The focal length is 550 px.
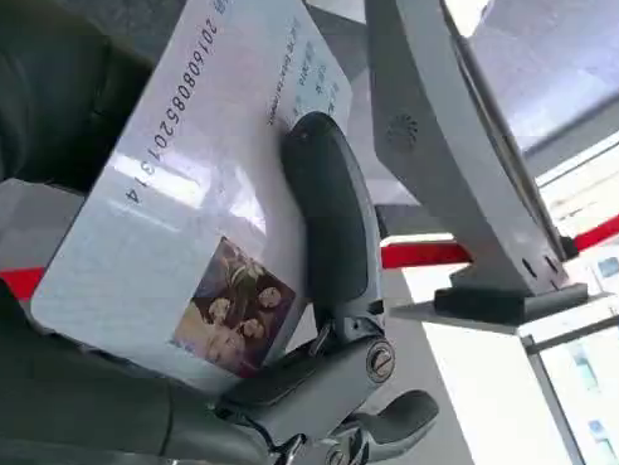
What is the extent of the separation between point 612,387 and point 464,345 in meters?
1.091

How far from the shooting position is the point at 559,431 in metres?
3.512

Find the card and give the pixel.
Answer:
(191, 194)

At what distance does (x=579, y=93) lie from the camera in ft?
9.820

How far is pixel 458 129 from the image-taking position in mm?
1273

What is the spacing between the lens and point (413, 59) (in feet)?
4.215

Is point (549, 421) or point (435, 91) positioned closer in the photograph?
point (435, 91)

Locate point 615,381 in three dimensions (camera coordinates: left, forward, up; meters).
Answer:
(-2.019, 3.393, -0.978)

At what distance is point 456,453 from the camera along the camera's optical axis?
2980mm

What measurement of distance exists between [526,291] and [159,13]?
114.7 cm

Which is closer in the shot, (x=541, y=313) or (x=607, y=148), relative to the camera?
(x=541, y=313)

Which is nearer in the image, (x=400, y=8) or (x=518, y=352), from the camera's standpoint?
(x=400, y=8)

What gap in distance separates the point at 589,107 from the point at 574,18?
3.819 feet

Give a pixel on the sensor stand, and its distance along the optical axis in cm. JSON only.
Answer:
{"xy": [453, 143], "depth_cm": 123.3}

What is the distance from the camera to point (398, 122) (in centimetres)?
132.9

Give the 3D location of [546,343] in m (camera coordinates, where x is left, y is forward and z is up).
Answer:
(-1.695, 3.738, -0.791)

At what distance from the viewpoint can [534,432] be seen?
3.337 metres

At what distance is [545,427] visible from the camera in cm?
343.6

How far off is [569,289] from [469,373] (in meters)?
2.204
